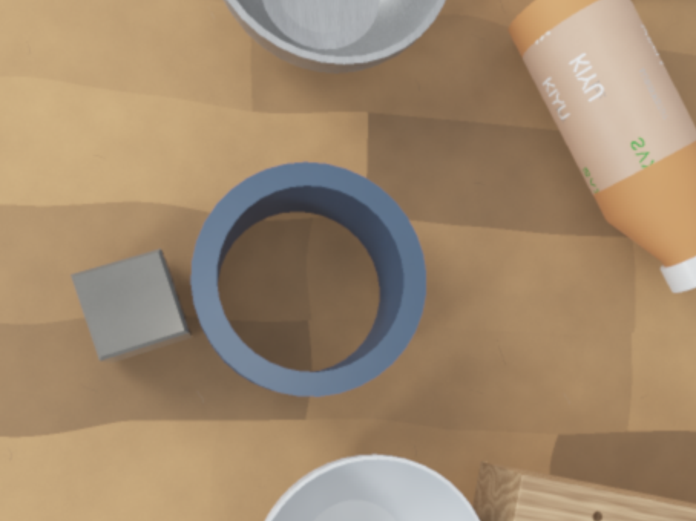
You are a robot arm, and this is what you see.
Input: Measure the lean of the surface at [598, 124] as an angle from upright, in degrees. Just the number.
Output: 34
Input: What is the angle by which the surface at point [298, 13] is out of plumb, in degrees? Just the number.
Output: 90
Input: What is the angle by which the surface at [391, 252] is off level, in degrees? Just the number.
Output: 89
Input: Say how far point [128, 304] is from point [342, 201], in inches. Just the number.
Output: 3.9
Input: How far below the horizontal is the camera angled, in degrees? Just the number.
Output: 77
